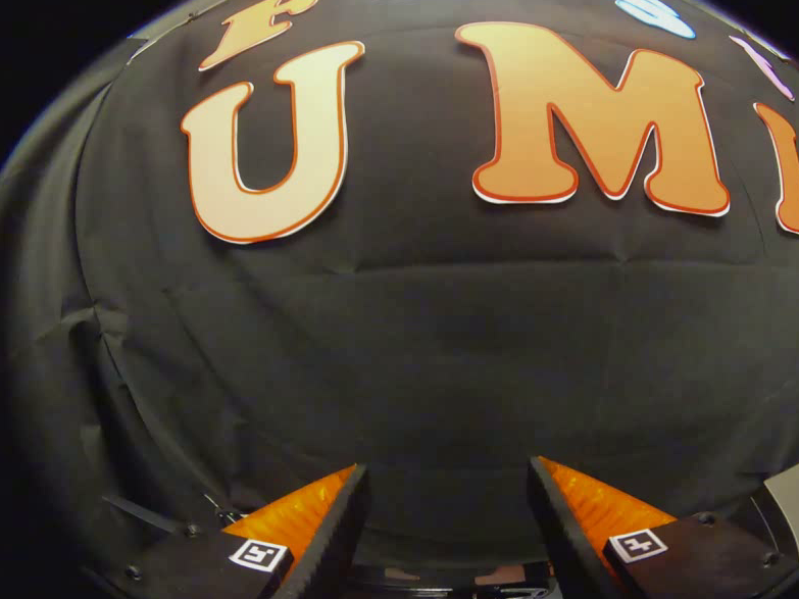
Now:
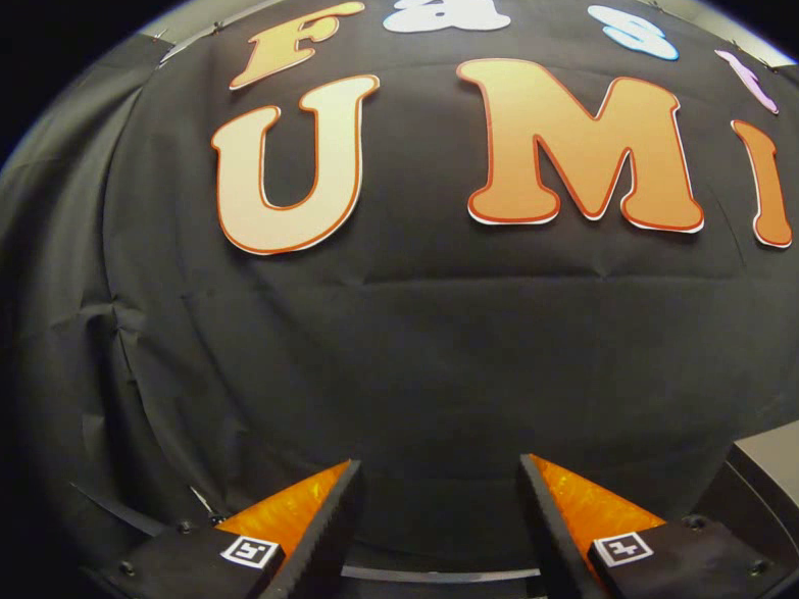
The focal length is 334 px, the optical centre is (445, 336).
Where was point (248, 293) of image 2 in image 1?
[230, 284]
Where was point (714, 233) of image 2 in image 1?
[739, 217]
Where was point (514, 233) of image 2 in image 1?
[525, 213]
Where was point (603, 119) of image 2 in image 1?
[625, 90]
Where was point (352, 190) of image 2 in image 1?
[337, 167]
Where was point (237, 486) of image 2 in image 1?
[240, 479]
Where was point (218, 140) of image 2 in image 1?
[188, 123]
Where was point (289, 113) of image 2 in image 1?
[262, 88]
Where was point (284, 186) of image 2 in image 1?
[260, 167]
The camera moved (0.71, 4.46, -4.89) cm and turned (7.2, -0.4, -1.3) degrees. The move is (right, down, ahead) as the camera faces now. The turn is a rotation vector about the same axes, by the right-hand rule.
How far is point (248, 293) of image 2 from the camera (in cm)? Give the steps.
Match in image 1: (230, 284)
Lens distortion: too large to triangulate
Depth ≈ 53.4 cm
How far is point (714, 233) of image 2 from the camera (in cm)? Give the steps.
Match in image 1: (739, 217)
Lens distortion: too large to triangulate
Depth ≈ 41.7 cm
